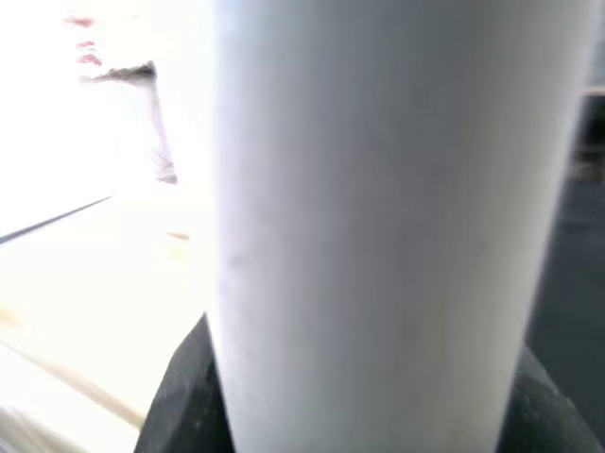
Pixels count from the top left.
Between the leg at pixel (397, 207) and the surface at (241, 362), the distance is 3.6 cm.
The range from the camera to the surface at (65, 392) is 25.6 cm.
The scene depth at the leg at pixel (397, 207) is 4.7 cm.
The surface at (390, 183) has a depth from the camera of 4.6 cm.
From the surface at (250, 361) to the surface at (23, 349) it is 32.1 cm.
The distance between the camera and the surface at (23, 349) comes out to 29.4 cm.
